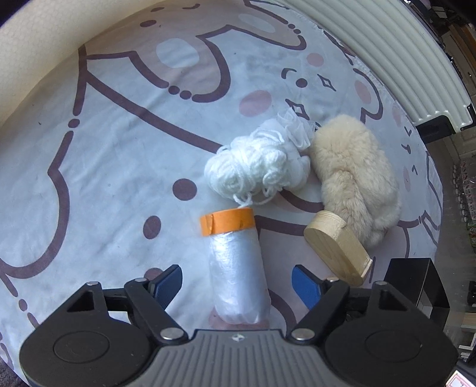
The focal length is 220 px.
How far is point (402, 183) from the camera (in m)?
0.30
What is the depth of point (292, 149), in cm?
19.4
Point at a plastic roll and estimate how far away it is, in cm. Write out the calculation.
Pixel: (242, 299)
Endpoints: (210, 272), (262, 263)
Size in the image = sqrt((262 - 210)^2 + (272 - 263)^2) = 53 px
True size ≈ 4.0 cm
Depth = focal length * true size / size in the image = 220 * 4.0 / 53 = 16.6 cm
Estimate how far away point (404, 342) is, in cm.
4.6
